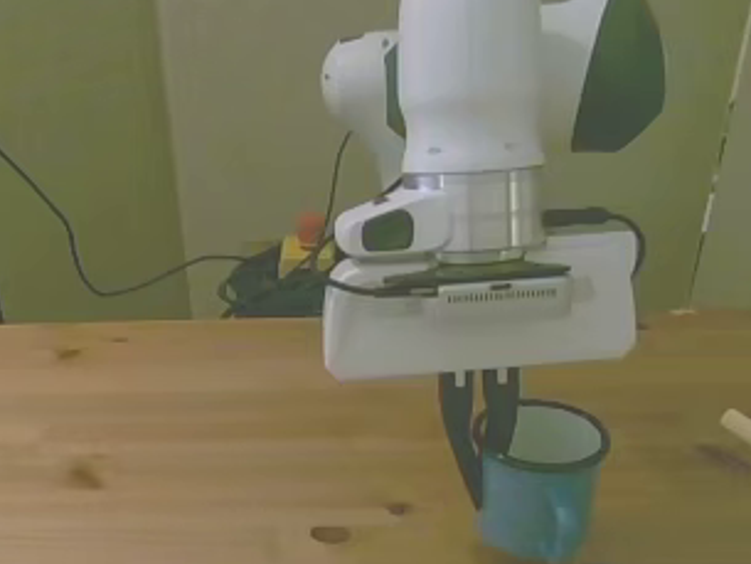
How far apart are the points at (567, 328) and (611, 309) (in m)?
0.03
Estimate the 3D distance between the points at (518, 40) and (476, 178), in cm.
7.8
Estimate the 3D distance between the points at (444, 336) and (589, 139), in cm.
16.7
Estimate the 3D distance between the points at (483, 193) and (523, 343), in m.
0.10
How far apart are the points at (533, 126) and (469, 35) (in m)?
0.07
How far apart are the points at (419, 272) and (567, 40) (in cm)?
18.0
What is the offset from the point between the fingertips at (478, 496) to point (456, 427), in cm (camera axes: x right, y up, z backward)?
-1.9, 4.8, 2.5
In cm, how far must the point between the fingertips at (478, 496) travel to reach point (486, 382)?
8.3
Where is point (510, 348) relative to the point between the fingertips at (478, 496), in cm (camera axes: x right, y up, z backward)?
1.1, 9.8, 4.5
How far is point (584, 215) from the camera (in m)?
0.61
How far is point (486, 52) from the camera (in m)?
0.54
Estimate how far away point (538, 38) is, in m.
0.56
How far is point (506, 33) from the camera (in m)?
0.54
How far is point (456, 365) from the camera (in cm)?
61.6
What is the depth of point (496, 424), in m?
0.63
